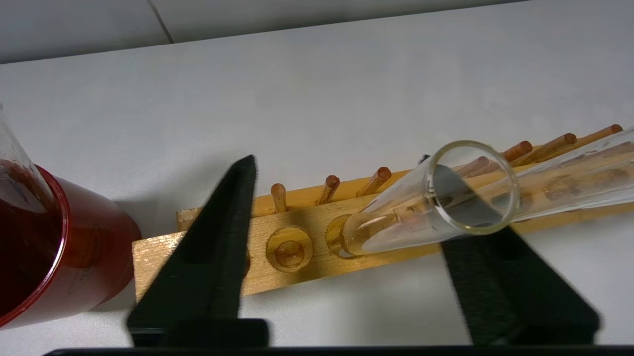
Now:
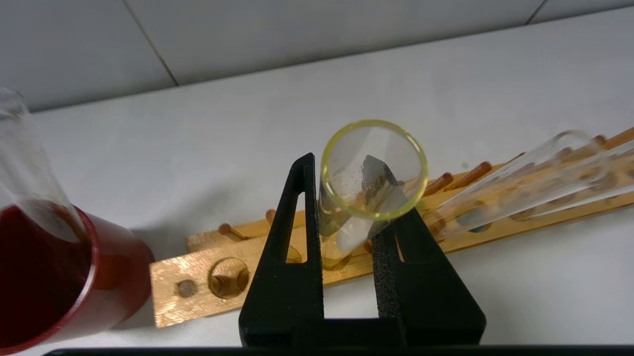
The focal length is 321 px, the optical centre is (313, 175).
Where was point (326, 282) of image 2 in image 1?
[339, 271]
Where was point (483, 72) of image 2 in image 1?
[514, 47]
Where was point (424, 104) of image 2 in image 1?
[448, 78]
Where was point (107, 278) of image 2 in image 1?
[81, 255]
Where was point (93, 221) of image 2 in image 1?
[64, 188]
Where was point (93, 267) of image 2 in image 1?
[64, 241]
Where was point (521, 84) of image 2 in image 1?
[555, 62]
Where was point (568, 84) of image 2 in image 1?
[607, 65]
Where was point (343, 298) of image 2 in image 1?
[350, 287]
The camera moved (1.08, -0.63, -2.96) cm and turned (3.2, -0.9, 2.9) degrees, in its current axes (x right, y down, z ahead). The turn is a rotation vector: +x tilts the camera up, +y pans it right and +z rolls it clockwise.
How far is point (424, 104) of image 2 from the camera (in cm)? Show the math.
Same point in image 1: (448, 78)
Lens distortion: small
With the camera's turn undone = (448, 78) rotated by (-3.2, 0.9, -2.9) degrees = (447, 90)
Shift in x = 447 - 424 = 23 px
Pixels from centre = 447 - 313 = 134 px
Depth = (focal length * move right - pixels from centre * move ahead) / shift = (321 * 1.08 - 134 * (-2.96)) / 23 = (346.68 - (-396.64)) / 23 = 743.32 / 23 = 32.3 cm
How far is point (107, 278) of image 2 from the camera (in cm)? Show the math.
Same point in image 1: (81, 255)
Lens distortion: small
With the camera's turn undone = (81, 255) rotated by (-3.2, 0.9, -2.9) degrees = (90, 285)
Shift in x = 90 - 107 = -17 px
Pixels from centre = 90 - 313 = -223 px
Depth = (focal length * move right - pixels from centre * move ahead) / shift = (321 * 1.08 - (-223) * (-2.96)) / (-17) = (346.68 - 660.08) / (-17) = -313.4 / (-17) = 18.4 cm
